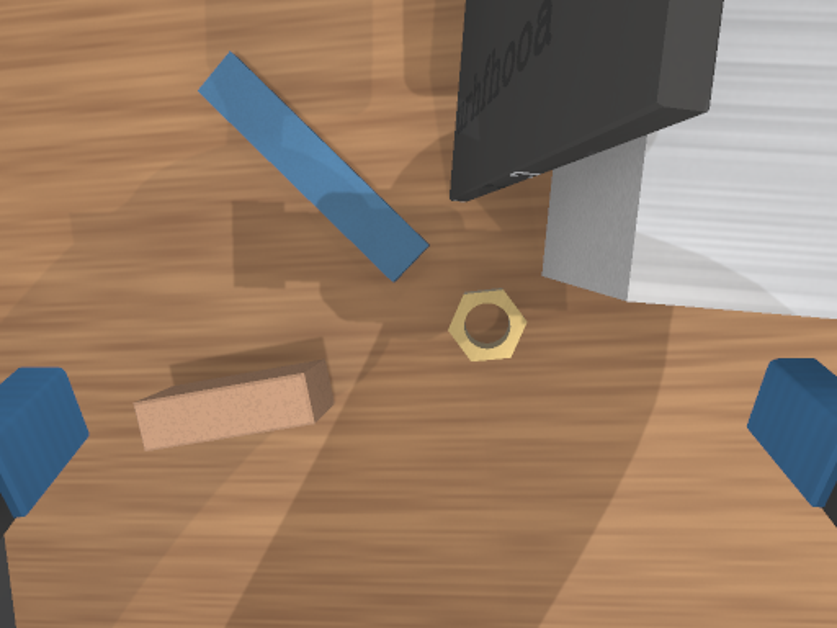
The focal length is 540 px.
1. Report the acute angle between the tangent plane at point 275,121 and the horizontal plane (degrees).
0
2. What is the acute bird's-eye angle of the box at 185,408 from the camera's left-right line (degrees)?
11
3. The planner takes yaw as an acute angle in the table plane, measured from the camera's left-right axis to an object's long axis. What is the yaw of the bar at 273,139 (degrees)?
44
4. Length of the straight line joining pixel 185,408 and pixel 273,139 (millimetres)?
81
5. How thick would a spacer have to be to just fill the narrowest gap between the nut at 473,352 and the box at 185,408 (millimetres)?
40
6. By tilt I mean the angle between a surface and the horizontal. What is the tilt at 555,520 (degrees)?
0
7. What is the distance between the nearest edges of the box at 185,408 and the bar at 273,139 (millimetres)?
33
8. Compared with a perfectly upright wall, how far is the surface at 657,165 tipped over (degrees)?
90
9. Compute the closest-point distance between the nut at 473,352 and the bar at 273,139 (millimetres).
17
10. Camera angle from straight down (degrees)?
9
